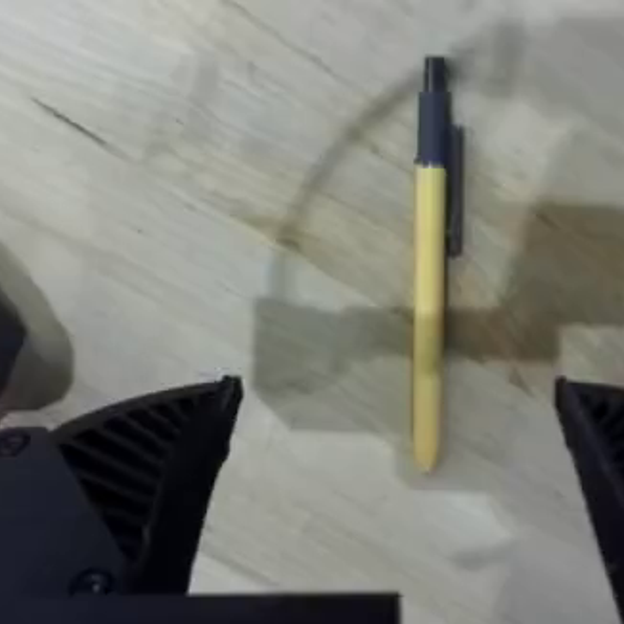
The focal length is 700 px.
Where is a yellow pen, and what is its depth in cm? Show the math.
Position in the image: (435, 221)
Edge pixels: (429, 469), (442, 58)
Apparent span = √((442 - 429)² + (469 - 58)²) = 411 px
Actual span ≈ 14.7 cm
Depth = focal length × actual span / apparent span = 700 × 14.7 / 411 = 25.0 cm
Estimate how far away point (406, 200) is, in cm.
24.6
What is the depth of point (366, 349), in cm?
26.4
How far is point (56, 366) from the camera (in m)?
0.28
